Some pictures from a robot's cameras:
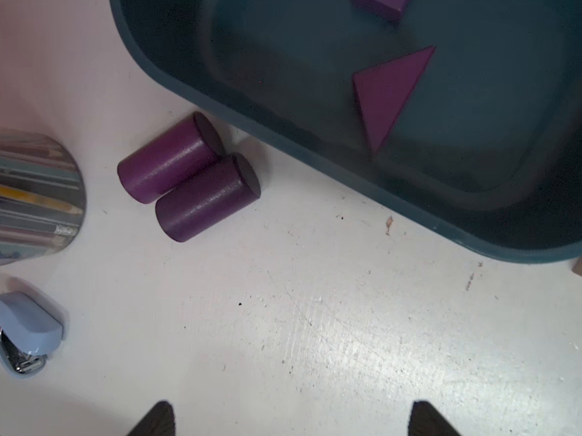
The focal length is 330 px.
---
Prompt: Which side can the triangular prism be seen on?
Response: right

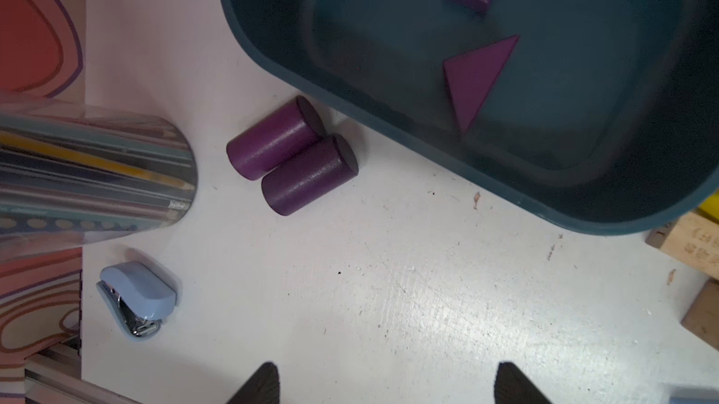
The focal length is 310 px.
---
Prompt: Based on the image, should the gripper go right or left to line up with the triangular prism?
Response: right

